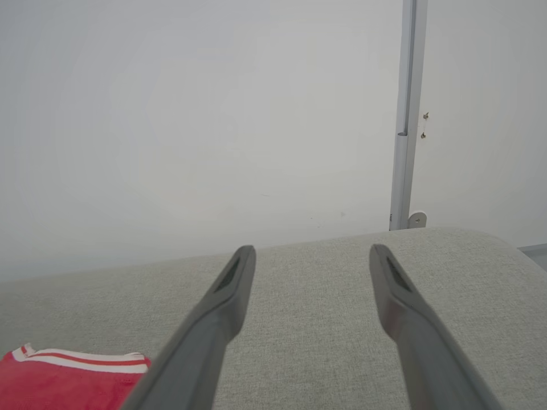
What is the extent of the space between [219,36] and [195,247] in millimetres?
387

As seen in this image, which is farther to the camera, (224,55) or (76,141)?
(76,141)

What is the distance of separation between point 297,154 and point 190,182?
201 mm

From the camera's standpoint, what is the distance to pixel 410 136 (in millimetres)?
547

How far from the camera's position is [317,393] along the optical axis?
0.231 m

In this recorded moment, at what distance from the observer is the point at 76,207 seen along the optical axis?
555mm

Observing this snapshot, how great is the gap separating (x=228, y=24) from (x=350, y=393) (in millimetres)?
484

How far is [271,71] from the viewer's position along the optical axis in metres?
0.455

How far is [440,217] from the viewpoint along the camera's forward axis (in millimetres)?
639

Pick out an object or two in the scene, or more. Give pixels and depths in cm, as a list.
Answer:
- vertical pipe [404, 114]: 52.3 cm
- garment [44, 379]: 22.8 cm

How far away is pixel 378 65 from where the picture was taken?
45.1cm

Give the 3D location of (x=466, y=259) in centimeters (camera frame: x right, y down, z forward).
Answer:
(25.2, 7.2, 34.4)

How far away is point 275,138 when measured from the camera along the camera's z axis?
50.2 cm

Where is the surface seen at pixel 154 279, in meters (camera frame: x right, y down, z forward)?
(-0.163, 0.102, 0.410)

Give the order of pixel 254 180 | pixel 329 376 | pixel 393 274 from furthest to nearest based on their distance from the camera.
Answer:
pixel 254 180 > pixel 329 376 > pixel 393 274

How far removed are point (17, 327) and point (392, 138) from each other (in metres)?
0.611

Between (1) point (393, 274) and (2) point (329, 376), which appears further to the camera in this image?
(2) point (329, 376)

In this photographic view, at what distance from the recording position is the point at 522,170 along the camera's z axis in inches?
22.93
